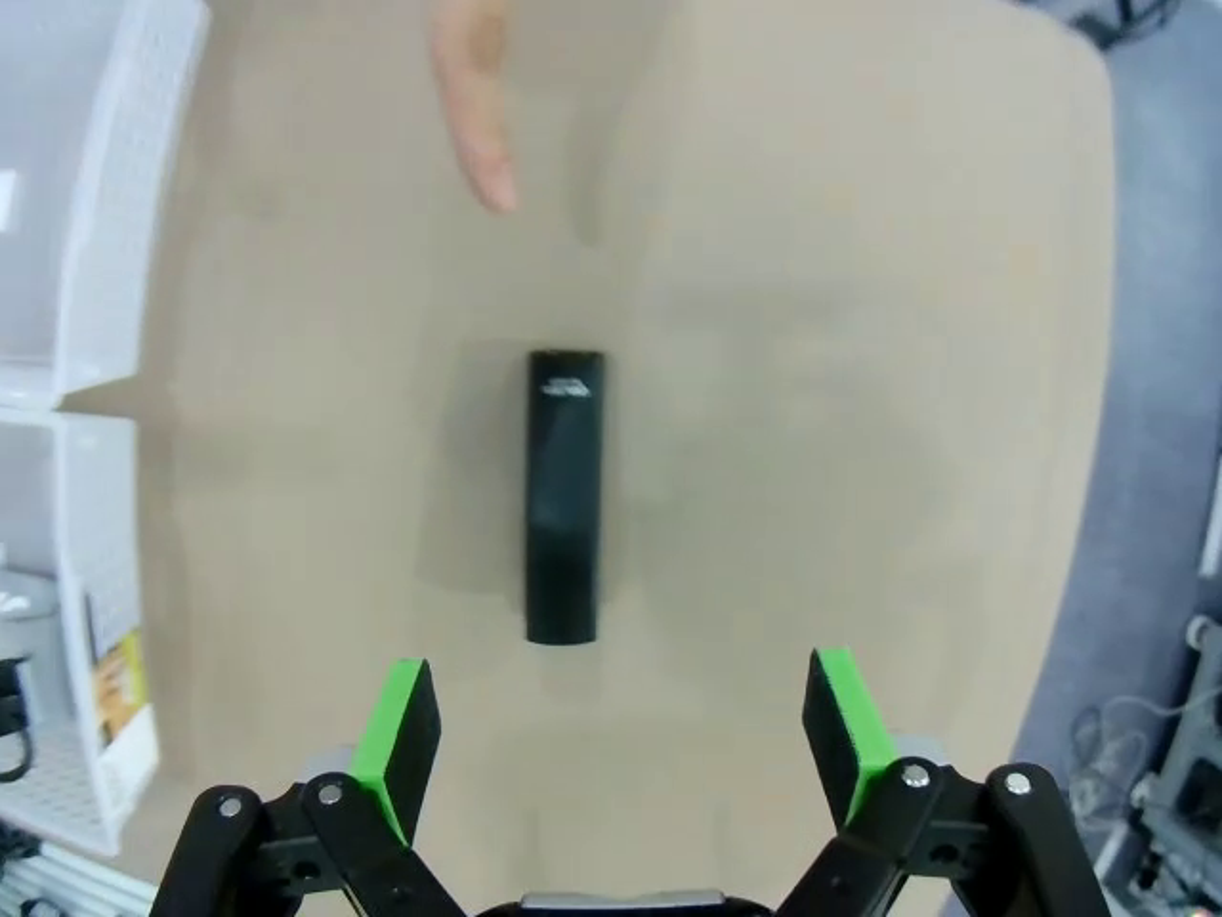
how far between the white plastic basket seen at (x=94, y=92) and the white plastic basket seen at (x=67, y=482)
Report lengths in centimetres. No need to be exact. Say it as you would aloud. twenty-one centimetres
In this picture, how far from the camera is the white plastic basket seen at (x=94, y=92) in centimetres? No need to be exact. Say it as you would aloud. twenty-five centimetres
